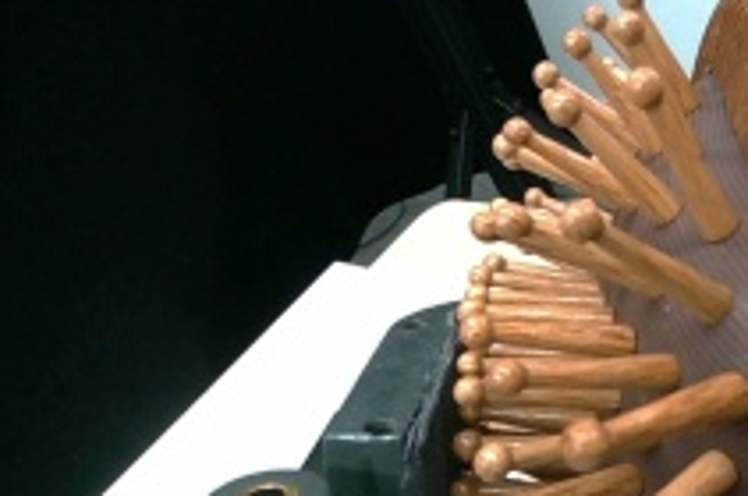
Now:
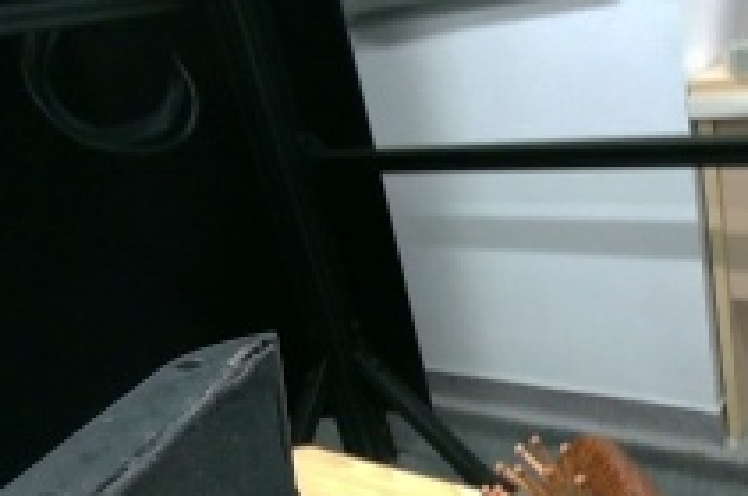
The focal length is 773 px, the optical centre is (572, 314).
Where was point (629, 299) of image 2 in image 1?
out of view
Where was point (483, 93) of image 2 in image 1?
out of view
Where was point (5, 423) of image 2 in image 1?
[181, 224]
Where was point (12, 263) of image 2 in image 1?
[133, 62]
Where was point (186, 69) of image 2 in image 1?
out of view
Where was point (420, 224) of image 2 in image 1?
out of view
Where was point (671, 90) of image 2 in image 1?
out of view
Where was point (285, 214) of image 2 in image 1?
out of view
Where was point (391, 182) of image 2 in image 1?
out of view
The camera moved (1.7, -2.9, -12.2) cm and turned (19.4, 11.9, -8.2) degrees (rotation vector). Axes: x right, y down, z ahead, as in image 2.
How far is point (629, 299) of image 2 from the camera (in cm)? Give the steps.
Same point in image 1: out of view, so can't triangulate
Depth by eye ≈ 154.0 cm
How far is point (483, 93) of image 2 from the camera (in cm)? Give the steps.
Same point in image 1: out of view, so can't triangulate
Depth by eye ≈ 148.4 cm
